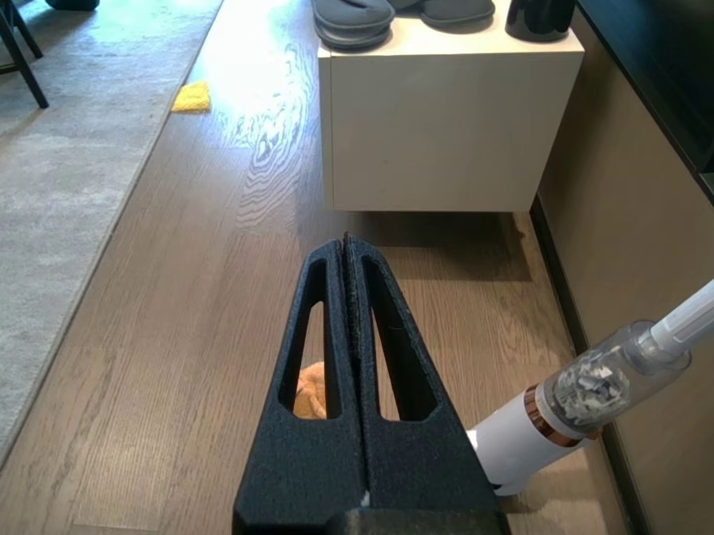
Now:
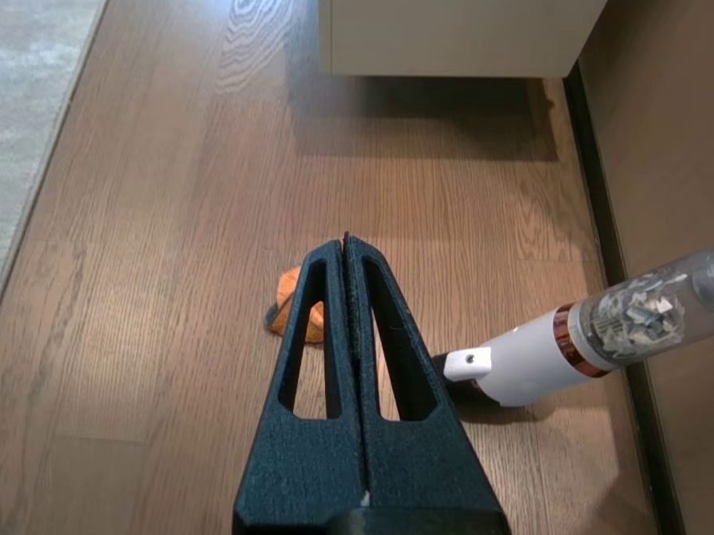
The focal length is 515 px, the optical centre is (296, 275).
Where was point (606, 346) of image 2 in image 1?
[568, 414]
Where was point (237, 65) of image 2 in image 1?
[255, 205]
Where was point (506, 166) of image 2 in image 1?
[487, 285]
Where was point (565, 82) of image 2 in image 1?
[532, 217]
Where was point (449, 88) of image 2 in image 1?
[434, 222]
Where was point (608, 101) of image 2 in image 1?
[565, 229]
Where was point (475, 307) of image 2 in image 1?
[466, 405]
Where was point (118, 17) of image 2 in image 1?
[157, 168]
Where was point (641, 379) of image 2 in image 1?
[623, 470]
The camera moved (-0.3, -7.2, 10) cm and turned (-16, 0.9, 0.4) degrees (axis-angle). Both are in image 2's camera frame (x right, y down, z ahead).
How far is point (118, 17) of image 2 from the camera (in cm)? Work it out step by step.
In image 1: (157, 168)
Lens distortion: small
Without the rotation = (157, 168) rotated by (16, -0.9, -0.4) degrees = (132, 4)
Shift in x = 132 - 118 = 14 px
Pixels from centre = 132 - 296 = -164 px
Depth = (focal length * move right - pixels from centre * move ahead) / shift = (515 * (-0.3) - (-164) * 10) / 14 = (-154.5 - (-1640)) / 14 = 1485.5 / 14 = 106.1 cm
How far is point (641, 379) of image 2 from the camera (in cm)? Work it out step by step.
In image 1: (623, 470)
Lens distortion: too large to triangulate
Depth by eye ~ 65.5 cm
